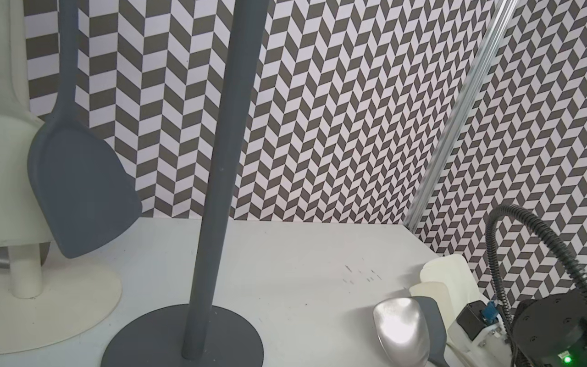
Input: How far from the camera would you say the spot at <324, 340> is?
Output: 0.394 m
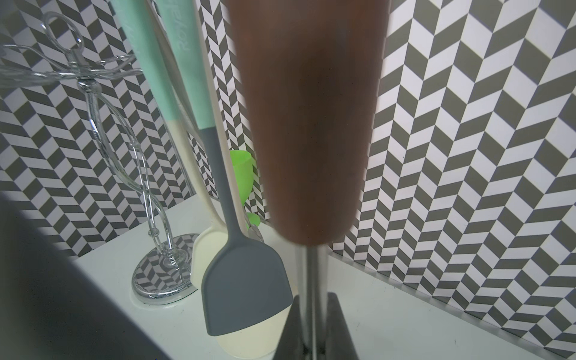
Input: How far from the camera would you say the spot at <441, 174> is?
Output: 0.268 m
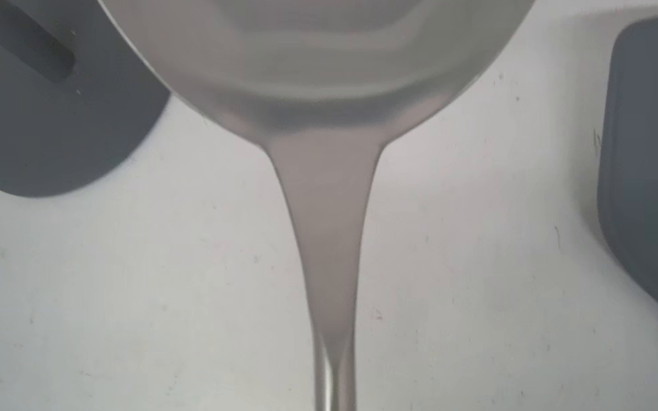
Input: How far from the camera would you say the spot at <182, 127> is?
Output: 0.231 m
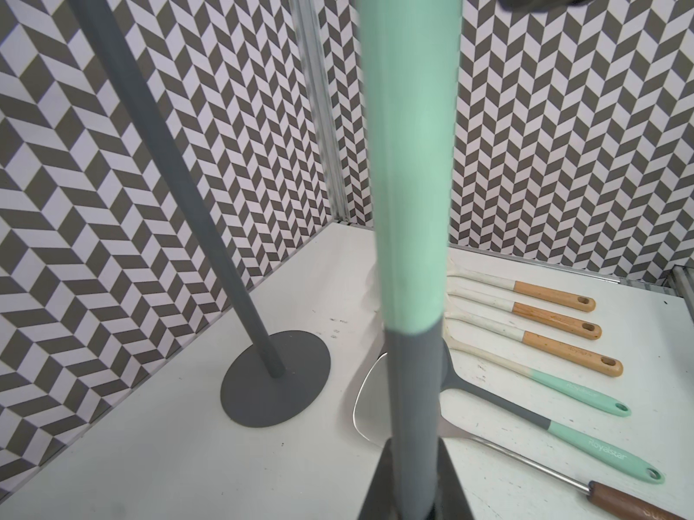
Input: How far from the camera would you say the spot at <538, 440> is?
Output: 0.276 m
